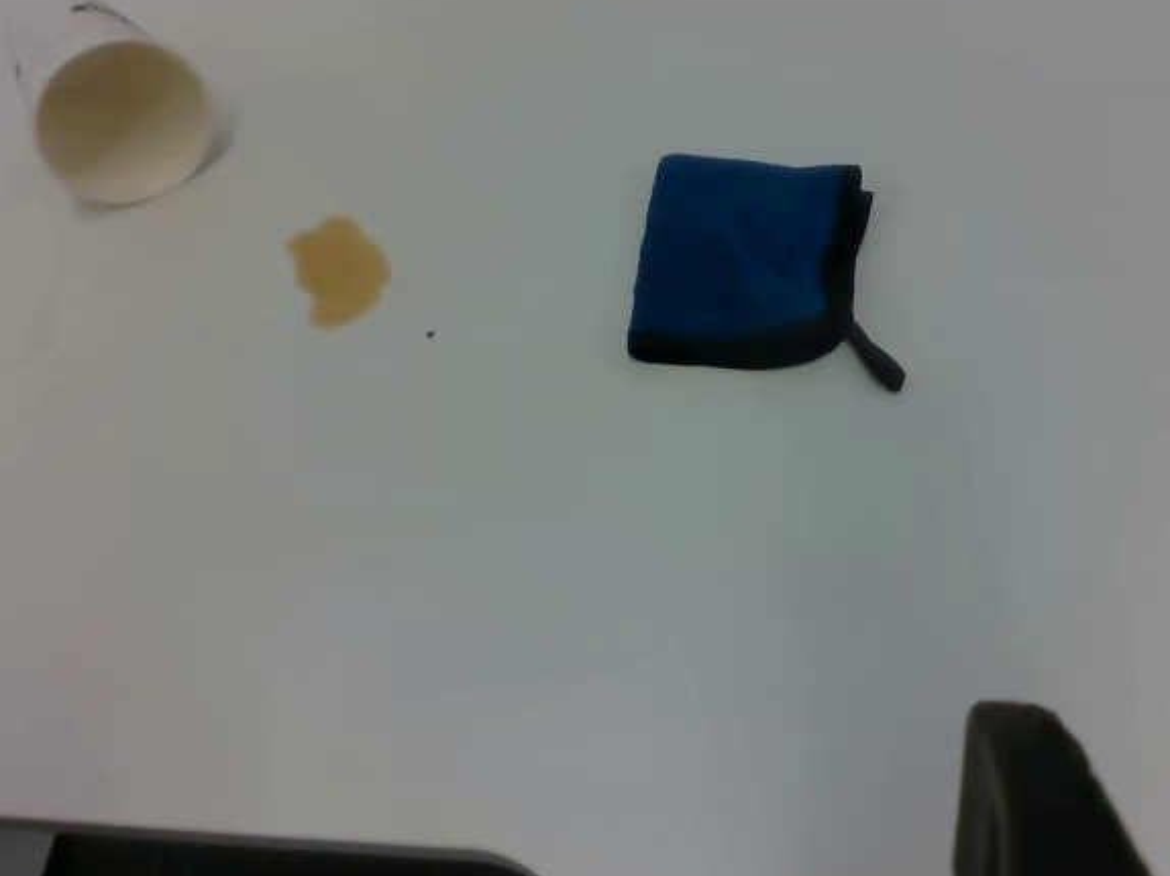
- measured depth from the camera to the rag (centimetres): 59.6
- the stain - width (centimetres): 4.6
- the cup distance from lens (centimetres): 62.9
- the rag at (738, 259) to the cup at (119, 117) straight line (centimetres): 32.0
